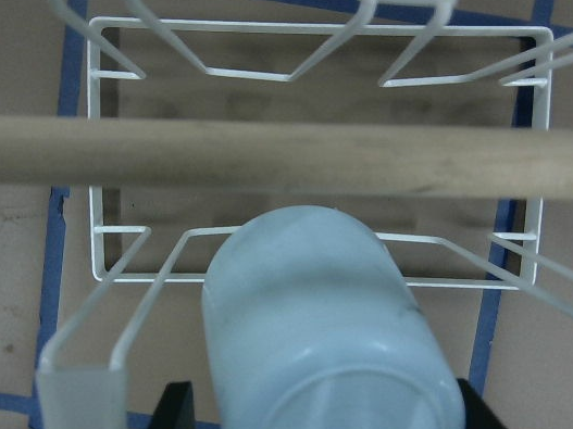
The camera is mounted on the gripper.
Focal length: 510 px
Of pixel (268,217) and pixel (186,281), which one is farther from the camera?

pixel (186,281)

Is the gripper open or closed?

Partly open, around the cup

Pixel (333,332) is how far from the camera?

112 millimeters

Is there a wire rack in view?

Yes, there is a wire rack in view.

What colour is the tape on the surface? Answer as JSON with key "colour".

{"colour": "blue"}

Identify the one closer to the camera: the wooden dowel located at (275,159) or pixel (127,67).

the wooden dowel located at (275,159)

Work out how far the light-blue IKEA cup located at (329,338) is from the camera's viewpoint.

111 millimeters

